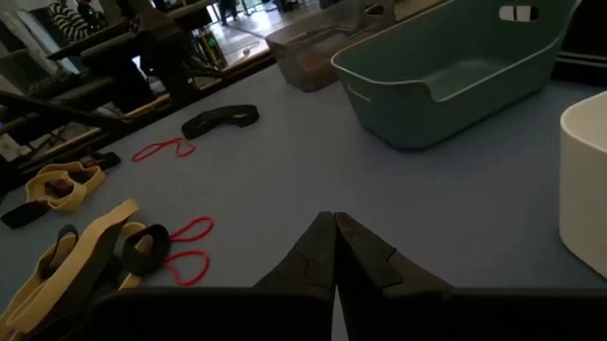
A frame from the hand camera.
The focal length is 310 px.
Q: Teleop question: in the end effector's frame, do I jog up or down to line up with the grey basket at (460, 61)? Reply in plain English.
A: It's up.
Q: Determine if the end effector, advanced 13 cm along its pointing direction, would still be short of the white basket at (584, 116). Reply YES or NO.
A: NO.
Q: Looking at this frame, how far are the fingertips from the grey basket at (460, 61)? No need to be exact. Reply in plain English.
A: 37 cm in a straight line.
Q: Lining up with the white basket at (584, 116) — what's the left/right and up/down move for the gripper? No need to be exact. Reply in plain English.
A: Slide 13 cm right and 3 cm up.
